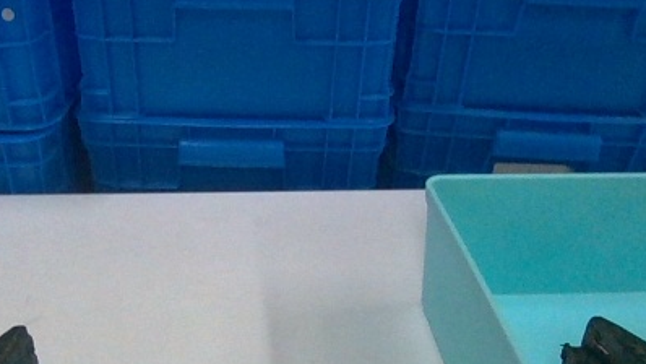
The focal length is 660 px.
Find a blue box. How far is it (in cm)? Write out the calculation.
Location: (271, 31)
Opposite edges: (75, 5), (398, 5)
Size in pixels = 398 − 75 = 323 px
Physical size ≈ 28.4 cm
Depth = focal length × physical size / size in pixels = 660 × 28.4 / 323 = 58.0 cm
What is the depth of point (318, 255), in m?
0.531
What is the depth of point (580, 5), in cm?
58.7
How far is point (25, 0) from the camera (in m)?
0.536
